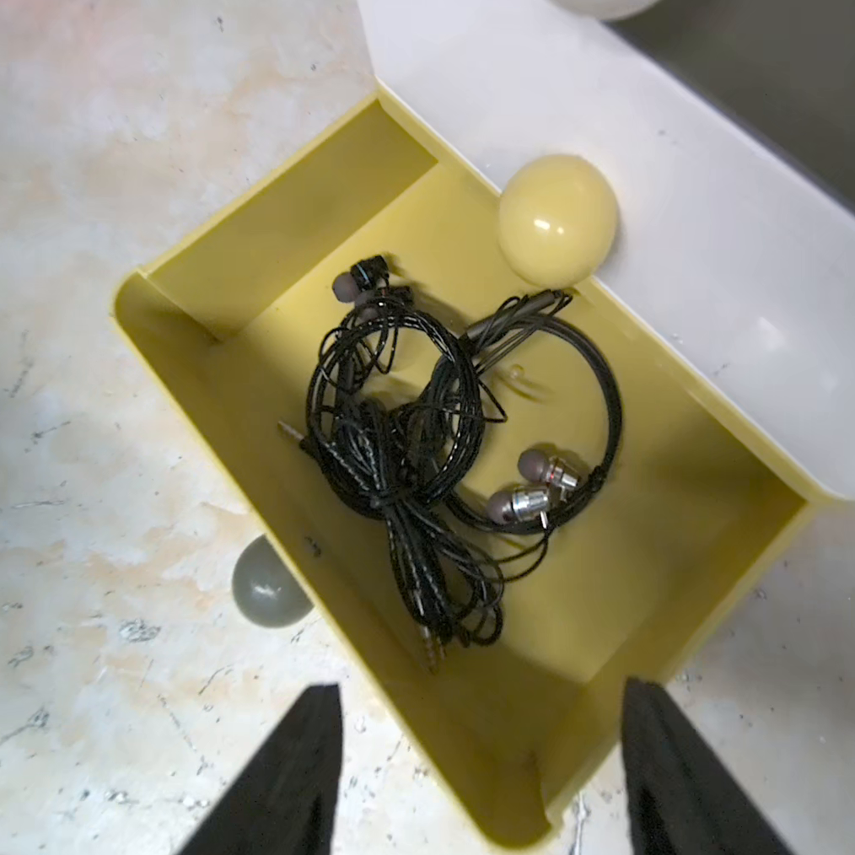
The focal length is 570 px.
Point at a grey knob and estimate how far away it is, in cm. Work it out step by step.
Position in the image: (273, 603)
Endpoints: (239, 555), (288, 624)
Size in pixels = √((288 - 239)² + (624 - 555)²) = 85 px
Actual size ≈ 2.5 cm
Distance from the camera = focal length × actual size / size in pixels = 570 × 2.5 / 85 = 16.8 cm
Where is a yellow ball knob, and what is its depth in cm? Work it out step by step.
Position in the image: (560, 209)
Endpoints: (498, 221), (617, 221)
Size in pixels = 617 - 498 = 119 px
Actual size ≈ 2.6 cm
Distance from the camera = focal length × actual size / size in pixels = 570 × 2.6 / 119 = 12.5 cm
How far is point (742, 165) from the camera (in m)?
0.098
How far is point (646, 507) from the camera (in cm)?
21.4
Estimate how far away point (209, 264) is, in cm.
20.1
